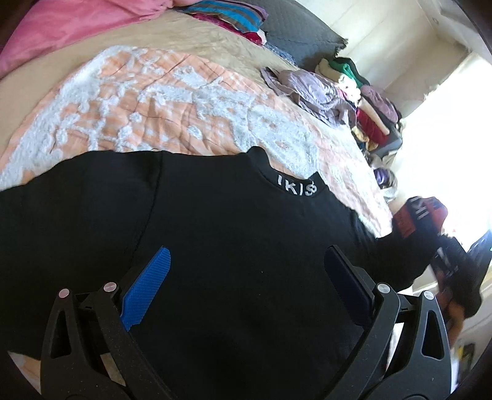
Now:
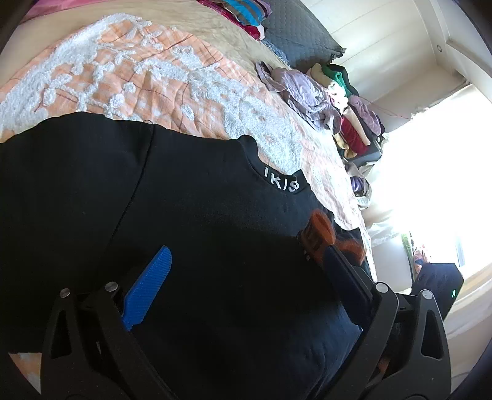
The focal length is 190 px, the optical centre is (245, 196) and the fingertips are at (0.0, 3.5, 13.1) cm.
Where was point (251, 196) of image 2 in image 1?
[266, 205]
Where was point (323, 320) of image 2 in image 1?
[348, 322]
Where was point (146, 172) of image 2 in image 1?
[159, 196]
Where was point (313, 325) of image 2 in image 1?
[338, 328]
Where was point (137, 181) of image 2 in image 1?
[150, 206]
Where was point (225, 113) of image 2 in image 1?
[233, 126]
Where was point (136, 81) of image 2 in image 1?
[142, 110]
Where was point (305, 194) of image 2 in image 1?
[324, 195]
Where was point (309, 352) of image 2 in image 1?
[334, 355]
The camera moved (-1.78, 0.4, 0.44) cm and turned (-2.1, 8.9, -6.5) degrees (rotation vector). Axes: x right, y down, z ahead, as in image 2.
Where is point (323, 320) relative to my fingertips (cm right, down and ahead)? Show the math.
Same point in image 1: (348, 322)
Lens distortion: too large to triangulate
Depth ≈ 19.9 cm
Right of the camera ≈ 10.4 cm
Down from the camera ≈ 16.7 cm
From the fingertips = (right, down, depth) - fingertips = (10.4, 16.7, 19.9) - (0.0, 3.5, 13.1) = (10.4, 13.2, 6.8) cm
Between the fingers? no
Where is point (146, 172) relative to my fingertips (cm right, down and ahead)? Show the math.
Same point in image 1: (159, 196)
Lens distortion: too large to triangulate
Depth ≈ 12.3 cm
Right of the camera ≈ -7.1 cm
Down from the camera ≈ -1.7 cm
From the fingertips = (right, down, depth) - fingertips = (-7.1, -1.7, 12.3) - (0.0, 3.5, 13.1) = (-7.1, -5.2, -0.8) cm
Between the fingers? no
